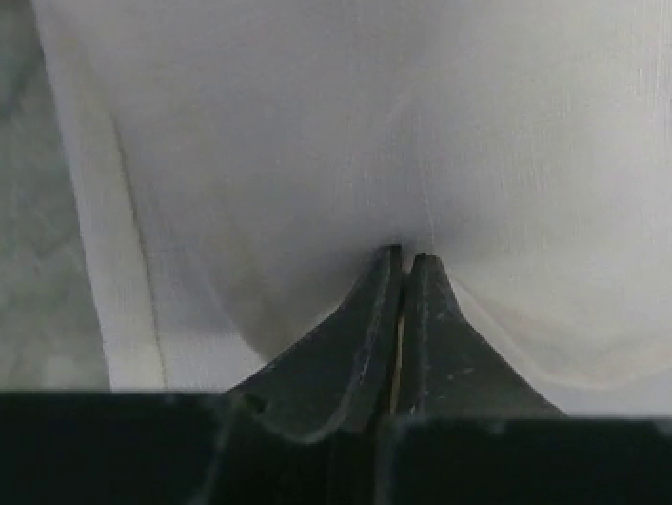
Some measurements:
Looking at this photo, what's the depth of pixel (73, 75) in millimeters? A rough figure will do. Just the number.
125
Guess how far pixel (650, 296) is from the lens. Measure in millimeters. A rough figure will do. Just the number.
168
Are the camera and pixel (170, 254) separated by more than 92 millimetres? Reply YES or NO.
YES.
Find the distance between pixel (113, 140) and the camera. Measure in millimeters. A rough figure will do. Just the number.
132
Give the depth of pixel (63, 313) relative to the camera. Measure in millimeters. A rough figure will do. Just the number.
150
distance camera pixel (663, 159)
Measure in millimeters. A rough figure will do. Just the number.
146
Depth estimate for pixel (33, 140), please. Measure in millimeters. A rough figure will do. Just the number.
130
